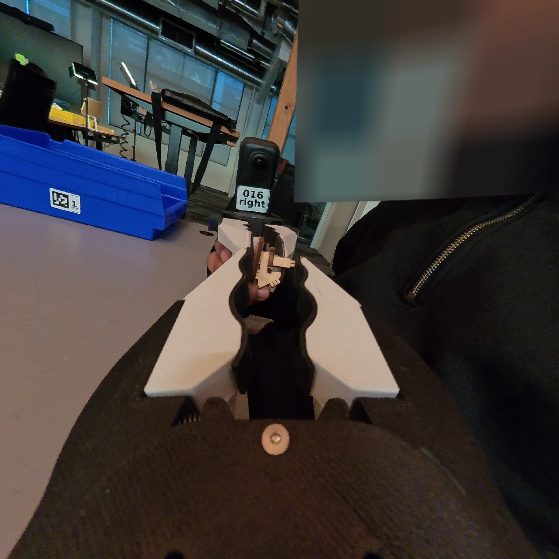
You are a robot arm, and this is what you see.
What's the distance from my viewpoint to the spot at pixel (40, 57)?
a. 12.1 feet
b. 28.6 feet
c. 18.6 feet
a.
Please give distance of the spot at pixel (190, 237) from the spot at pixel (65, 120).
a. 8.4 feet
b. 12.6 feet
b.
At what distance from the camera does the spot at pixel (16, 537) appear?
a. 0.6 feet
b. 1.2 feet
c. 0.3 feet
c.
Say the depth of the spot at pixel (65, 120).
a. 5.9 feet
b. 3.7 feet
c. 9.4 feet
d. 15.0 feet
c.
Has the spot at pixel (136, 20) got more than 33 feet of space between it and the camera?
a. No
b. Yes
a.
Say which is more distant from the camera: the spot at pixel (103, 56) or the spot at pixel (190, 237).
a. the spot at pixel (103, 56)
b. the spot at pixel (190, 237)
a.
